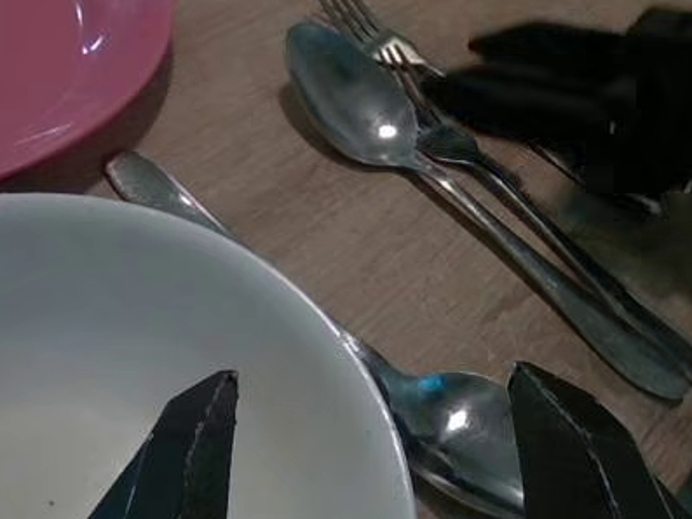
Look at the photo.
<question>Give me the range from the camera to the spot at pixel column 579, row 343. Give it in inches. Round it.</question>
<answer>10 inches</answer>
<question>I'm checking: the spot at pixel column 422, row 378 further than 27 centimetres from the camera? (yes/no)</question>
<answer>no</answer>
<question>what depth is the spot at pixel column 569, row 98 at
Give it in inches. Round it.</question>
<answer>11 inches</answer>
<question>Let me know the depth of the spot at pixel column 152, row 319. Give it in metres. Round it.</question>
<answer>0.18 metres</answer>
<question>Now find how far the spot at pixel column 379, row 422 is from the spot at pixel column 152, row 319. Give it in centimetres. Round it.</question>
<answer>6 centimetres</answer>
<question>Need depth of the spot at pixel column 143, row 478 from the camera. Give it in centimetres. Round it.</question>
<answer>8 centimetres</answer>
